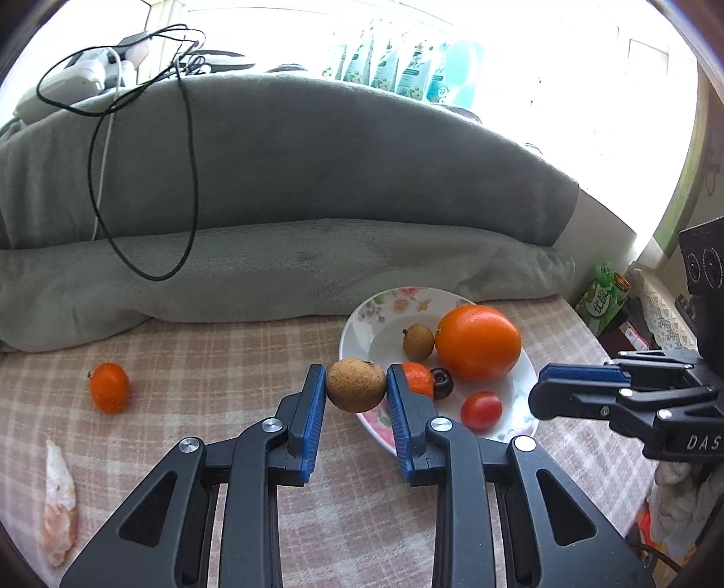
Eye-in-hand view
(1) Which one is deeper in the image, the round brown fruit at <355, 385> or the dark plum at <442, 382>?
Solution: the dark plum
(2) Is the cherry tomato at <481, 410> farther from the camera than the flowered plate at <362, 317>?
Solution: nope
(3) Please report the distance between the lens and the spot at <500, 364>.
Solution: 7.6 in
(4) How far are the cherry tomato at <481, 410> and the flowered plate at <362, 317> from each other?
Solution: 4.7 in
(5) Report the point-to-point distance between the dark plum at <442, 382> and the checked cloth at <217, 362>.
Solution: 6.8 in
